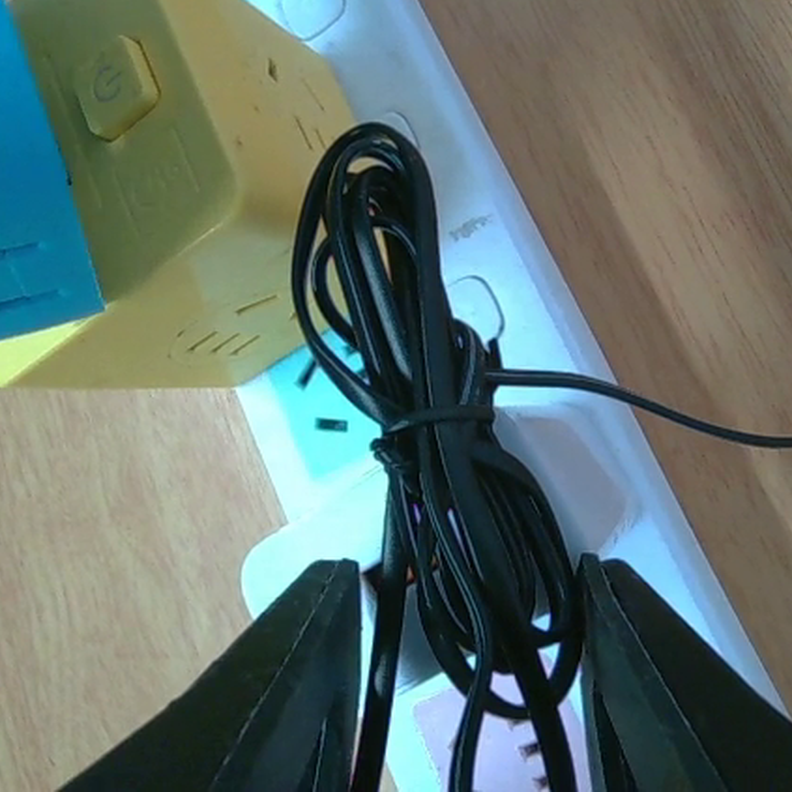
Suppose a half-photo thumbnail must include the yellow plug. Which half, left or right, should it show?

Left

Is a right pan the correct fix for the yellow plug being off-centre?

No

